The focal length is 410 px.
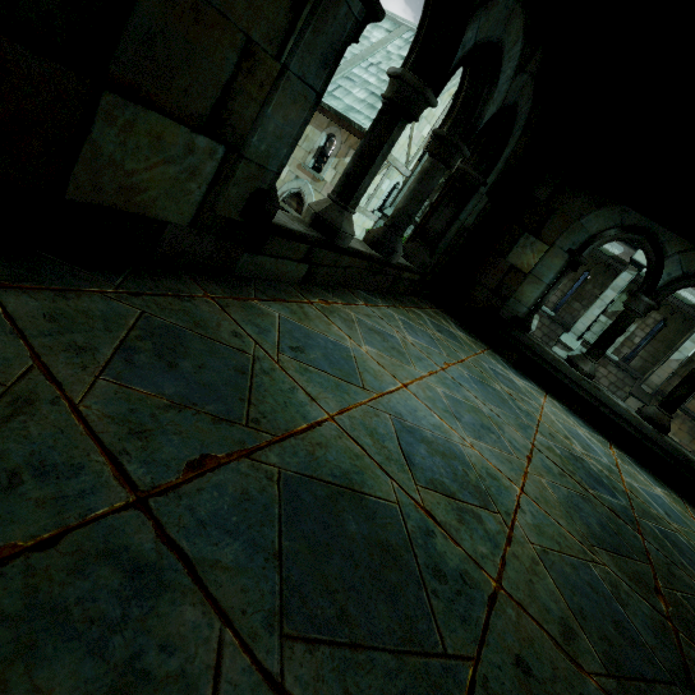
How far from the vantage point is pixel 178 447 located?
119 centimetres

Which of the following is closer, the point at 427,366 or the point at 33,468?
the point at 33,468

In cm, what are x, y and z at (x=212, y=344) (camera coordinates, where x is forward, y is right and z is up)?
(172, -55, 2)

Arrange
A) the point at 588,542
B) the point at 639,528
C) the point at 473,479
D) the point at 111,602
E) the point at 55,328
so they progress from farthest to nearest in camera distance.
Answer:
the point at 639,528
the point at 588,542
the point at 473,479
the point at 55,328
the point at 111,602

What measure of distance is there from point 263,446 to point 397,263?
302 cm

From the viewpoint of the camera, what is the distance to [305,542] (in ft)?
3.83

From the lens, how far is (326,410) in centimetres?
179

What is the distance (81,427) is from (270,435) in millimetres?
560

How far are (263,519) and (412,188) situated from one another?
328 centimetres

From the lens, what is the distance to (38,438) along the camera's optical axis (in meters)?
1.00

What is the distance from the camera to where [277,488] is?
1271mm

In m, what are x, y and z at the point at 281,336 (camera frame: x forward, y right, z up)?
(2.13, -0.34, 0.06)

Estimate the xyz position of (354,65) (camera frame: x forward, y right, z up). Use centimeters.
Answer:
(1943, 37, 1375)

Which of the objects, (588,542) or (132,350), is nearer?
(132,350)

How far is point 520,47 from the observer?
9.98ft

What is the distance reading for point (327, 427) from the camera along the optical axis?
169 centimetres

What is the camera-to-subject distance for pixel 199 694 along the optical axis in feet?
2.53

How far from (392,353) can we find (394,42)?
2322cm

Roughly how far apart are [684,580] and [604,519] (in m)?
0.56

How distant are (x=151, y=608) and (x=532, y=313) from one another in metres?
5.25

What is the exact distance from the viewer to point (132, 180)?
165cm

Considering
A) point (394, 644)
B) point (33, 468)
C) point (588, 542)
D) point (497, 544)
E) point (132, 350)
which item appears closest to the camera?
point (33, 468)

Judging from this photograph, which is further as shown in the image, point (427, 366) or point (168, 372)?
point (427, 366)
